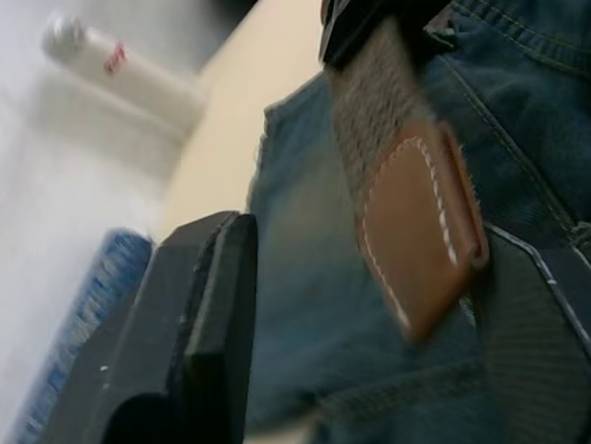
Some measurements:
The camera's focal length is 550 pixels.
> Work out how far the point at column 462, row 397 is from the camera's viewpoint.
A. 41 cm
B. 19 cm
C. 88 cm
B.
> When you look at this picture and think about how far things are from the camera, which would you say is nearer, the point at column 305, row 127 or the point at column 519, row 66?
A. the point at column 305, row 127
B. the point at column 519, row 66
B.
> Is the point at column 576, row 199 more remote from the camera than the point at column 569, row 34?
A. No
B. Yes
A.
